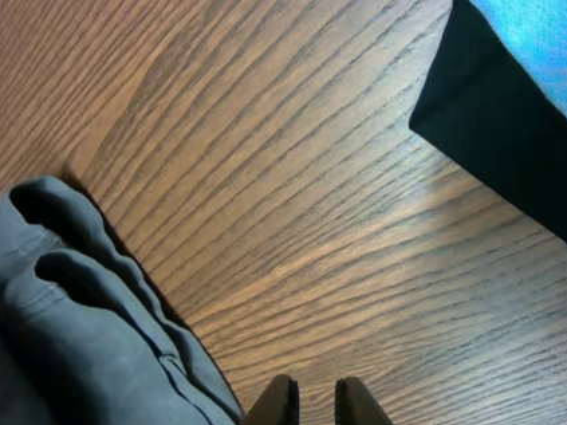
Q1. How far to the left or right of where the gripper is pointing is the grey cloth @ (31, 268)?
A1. Left 184 millimetres

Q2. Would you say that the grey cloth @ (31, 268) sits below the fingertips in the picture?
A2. No

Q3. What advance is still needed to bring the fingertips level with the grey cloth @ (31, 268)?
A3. 172 millimetres

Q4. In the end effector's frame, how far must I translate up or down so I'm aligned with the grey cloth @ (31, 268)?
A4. Down 61 millimetres

